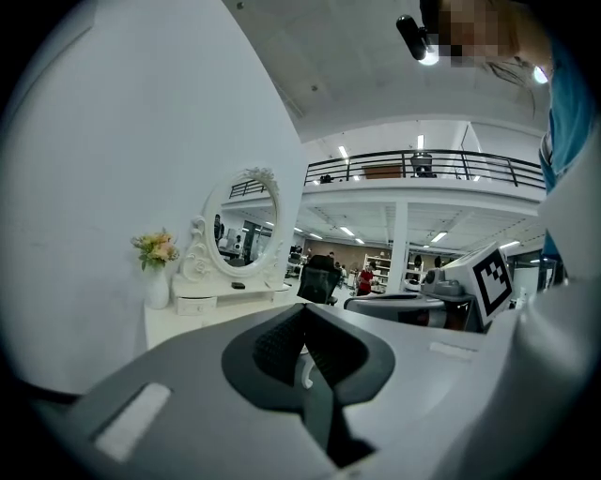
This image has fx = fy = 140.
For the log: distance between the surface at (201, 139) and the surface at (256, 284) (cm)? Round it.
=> 90 cm
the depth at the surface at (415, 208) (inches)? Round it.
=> 87 in
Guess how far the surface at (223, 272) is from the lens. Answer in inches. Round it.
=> 28 in
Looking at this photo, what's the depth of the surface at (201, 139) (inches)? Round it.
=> 21 in
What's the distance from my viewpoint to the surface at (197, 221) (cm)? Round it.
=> 58 cm
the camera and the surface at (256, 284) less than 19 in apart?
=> No
